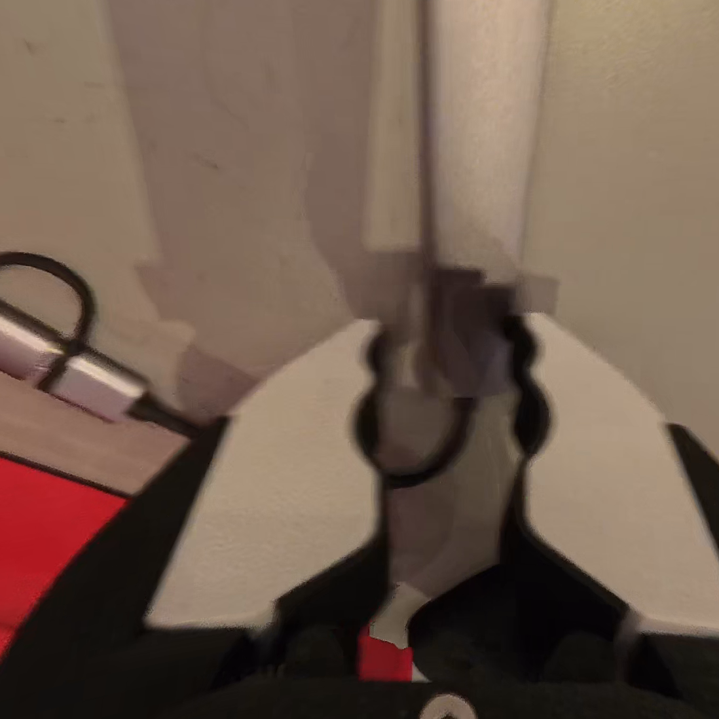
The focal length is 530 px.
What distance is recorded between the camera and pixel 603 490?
0.243ft

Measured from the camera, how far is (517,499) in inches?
2.95

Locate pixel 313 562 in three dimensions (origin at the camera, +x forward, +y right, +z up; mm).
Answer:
(71, -5, -26)

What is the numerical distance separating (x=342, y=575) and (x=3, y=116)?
11.9 centimetres

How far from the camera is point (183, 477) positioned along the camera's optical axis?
87 millimetres

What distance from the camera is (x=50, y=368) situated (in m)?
0.161

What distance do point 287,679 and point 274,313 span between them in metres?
0.104

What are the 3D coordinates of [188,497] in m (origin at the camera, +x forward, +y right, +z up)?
(0.083, -0.023, -0.020)

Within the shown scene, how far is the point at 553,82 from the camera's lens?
0.101 meters

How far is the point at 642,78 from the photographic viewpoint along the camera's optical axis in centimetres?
9.7

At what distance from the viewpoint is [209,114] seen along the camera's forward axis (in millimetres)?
118

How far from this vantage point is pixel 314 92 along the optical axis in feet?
0.364

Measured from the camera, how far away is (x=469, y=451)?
176 millimetres

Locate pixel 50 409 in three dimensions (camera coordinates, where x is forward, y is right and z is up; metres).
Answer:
(0.185, -0.092, -0.016)

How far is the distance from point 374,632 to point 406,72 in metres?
0.258
